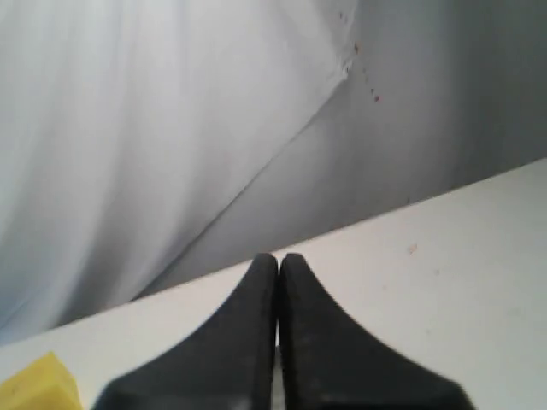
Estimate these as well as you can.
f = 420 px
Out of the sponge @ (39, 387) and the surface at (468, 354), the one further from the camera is the sponge @ (39, 387).
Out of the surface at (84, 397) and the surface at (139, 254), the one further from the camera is the surface at (139, 254).
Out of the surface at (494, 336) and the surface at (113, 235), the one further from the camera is the surface at (113, 235).
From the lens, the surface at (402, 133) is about 34.8 in away.
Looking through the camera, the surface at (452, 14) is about 31.7 in away.
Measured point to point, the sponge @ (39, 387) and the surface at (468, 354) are 19.0 in apart.
